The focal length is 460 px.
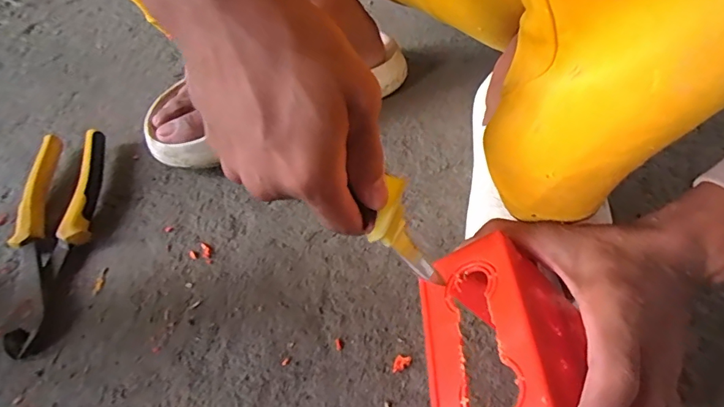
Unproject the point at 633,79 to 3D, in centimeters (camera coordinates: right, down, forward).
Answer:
(8.6, -3.9, 13.9)

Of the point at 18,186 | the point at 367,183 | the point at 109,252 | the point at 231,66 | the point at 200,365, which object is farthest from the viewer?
the point at 18,186

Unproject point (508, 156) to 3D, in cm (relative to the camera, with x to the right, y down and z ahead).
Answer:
(7.8, -2.5, 24.3)

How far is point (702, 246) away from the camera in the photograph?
9.55 inches

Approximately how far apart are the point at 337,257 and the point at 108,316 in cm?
17.9

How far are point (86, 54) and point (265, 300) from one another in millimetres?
416

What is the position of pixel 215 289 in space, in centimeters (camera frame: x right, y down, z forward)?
(-11.5, 6.8, 38.2)

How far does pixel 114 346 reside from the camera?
360 millimetres

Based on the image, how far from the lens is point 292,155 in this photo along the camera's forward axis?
0.193 meters

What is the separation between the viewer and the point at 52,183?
451 millimetres

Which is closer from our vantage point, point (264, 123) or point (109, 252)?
point (264, 123)

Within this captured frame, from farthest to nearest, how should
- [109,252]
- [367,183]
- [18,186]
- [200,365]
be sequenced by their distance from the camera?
[18,186] → [109,252] → [200,365] → [367,183]

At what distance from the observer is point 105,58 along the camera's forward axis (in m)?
0.573

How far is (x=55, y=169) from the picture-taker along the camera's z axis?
1.484 feet

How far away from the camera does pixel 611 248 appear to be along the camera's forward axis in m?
0.242

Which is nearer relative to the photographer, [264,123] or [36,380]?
[264,123]

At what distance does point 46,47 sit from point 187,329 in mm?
448

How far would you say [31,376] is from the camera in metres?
0.352

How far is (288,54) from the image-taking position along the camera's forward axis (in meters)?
0.188

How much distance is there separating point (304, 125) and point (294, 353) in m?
0.213

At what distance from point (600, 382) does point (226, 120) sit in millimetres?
187

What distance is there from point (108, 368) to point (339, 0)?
348 millimetres

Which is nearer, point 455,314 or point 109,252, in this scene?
point 455,314
